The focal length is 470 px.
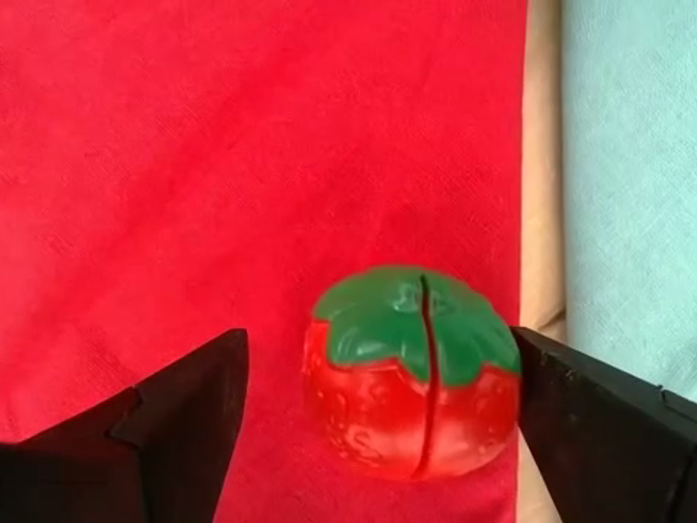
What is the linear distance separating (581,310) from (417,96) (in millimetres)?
65

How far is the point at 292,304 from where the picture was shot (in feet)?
0.382

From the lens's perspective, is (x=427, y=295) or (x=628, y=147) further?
(x=628, y=147)

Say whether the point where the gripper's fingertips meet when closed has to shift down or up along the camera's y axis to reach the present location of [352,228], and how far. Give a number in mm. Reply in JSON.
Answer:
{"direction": "up", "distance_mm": 28}

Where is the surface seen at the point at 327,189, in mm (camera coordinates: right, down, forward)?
(-5, -18, 116)

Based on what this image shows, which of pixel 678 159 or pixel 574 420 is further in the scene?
pixel 678 159

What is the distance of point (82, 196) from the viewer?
0.386 feet

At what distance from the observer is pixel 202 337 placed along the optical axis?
117 millimetres

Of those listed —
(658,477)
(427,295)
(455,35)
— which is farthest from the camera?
(455,35)

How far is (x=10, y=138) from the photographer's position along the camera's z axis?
0.118 meters

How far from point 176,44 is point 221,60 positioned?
13 mm

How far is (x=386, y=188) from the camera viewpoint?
0.378ft

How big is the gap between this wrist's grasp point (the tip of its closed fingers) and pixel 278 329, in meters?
0.023

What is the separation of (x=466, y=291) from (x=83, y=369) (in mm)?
98

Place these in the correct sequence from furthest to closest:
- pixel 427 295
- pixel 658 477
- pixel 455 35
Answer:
pixel 455 35
pixel 427 295
pixel 658 477

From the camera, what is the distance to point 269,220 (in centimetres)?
11.6

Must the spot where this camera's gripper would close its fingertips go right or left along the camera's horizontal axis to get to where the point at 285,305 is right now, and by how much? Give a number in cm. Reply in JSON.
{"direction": "left", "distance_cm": 1.9}

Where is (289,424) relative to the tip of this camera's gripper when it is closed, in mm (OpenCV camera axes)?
(-18, 21, 7)

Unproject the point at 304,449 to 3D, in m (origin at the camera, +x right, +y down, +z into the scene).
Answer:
(-0.011, 0.047, 0.116)

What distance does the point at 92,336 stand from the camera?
11.8 centimetres

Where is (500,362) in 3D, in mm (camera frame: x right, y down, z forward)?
(27, 18, 87)

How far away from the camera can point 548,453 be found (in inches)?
3.10

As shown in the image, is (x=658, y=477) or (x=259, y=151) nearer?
(x=658, y=477)

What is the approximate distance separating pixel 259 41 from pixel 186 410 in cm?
9.1

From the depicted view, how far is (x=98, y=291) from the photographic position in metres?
0.118

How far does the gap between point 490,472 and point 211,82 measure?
0.118 meters

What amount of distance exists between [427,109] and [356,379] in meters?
0.068
